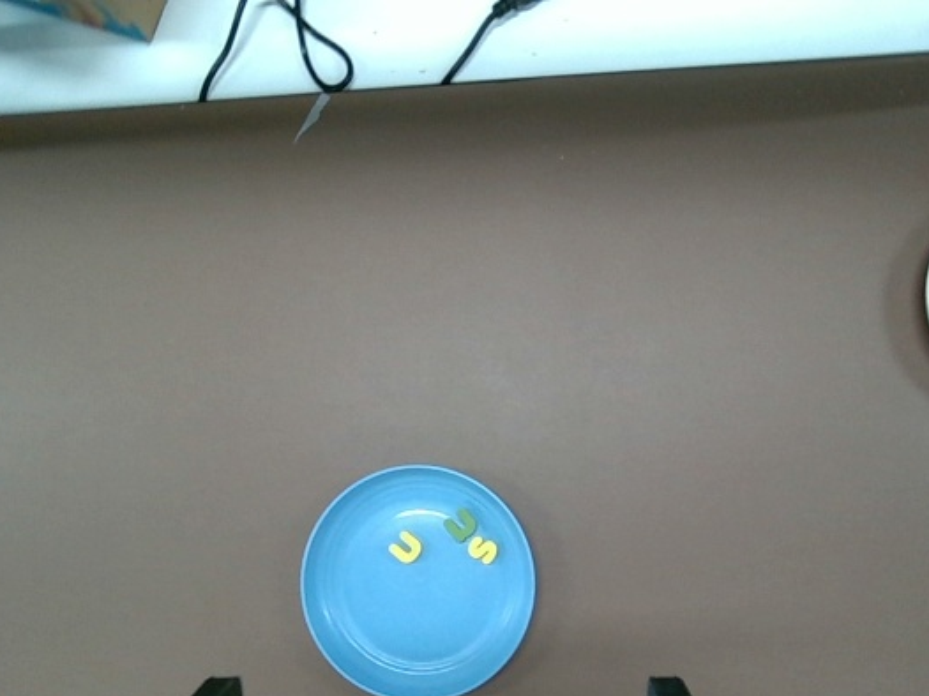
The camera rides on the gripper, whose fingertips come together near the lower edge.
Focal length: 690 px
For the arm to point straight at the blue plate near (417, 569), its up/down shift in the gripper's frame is 9.4 centimeters down.
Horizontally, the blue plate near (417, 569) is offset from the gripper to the left.
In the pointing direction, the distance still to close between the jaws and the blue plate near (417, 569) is 42.1 centimeters.
